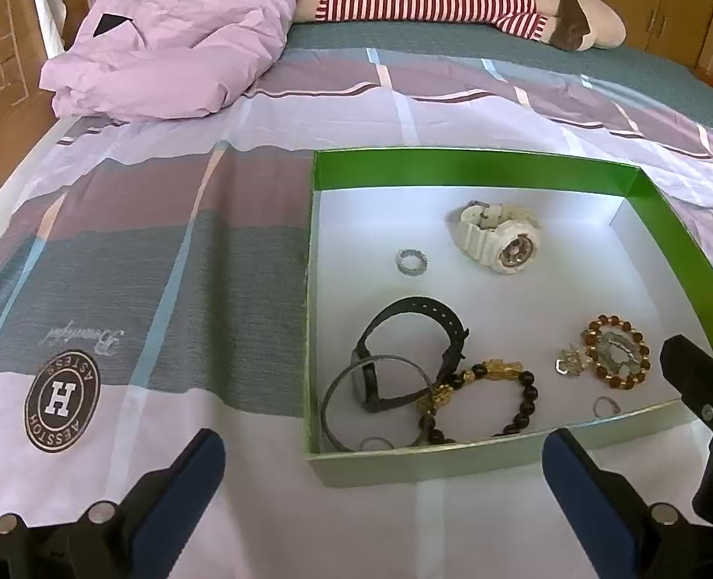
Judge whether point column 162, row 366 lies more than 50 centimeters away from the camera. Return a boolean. false
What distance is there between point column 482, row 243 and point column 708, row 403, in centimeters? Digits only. 19.4
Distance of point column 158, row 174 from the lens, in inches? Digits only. 14.7
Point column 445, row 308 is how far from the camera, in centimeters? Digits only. 23.4
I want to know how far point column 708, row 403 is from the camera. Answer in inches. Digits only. 3.2
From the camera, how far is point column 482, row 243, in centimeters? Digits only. 26.3
